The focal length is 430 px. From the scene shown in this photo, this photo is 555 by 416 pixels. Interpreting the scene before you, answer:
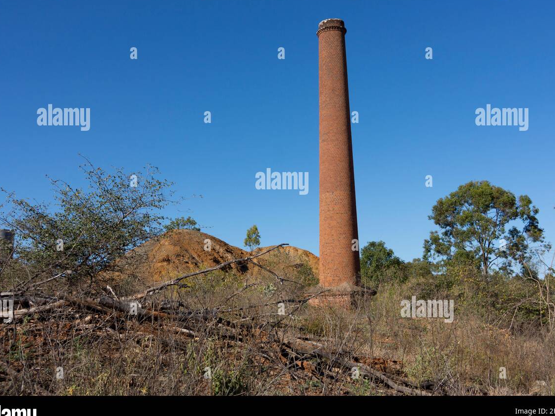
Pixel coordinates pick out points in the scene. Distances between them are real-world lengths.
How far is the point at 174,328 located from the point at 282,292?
5.61 ft

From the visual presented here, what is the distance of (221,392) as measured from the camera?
4.69 m

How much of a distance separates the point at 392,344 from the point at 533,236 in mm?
26065

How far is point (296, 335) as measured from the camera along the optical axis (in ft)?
21.8

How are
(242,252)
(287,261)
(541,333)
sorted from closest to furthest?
(541,333), (287,261), (242,252)

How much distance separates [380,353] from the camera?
305 inches

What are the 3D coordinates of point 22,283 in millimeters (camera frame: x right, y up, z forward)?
(-3552, -1060, 6097)

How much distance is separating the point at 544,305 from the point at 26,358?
11.9 meters

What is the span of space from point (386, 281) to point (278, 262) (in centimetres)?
998

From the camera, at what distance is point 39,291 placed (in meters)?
6.32

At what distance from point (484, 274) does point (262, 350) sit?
12.7 meters

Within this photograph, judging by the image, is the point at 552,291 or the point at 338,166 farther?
the point at 338,166

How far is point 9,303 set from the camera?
5.77 meters

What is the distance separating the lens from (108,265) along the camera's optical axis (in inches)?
356

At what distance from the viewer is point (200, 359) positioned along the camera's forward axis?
503 cm

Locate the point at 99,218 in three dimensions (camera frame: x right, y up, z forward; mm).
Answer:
(-4050, -228, 9897)

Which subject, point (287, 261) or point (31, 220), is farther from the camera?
point (287, 261)

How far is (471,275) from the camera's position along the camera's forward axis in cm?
1520

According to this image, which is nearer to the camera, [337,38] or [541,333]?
[541,333]

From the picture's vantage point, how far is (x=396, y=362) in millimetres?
7036

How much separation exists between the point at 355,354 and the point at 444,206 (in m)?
27.9

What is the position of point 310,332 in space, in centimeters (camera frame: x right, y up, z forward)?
(65, -247, 860)

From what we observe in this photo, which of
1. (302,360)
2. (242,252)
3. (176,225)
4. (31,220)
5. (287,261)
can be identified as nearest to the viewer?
(302,360)
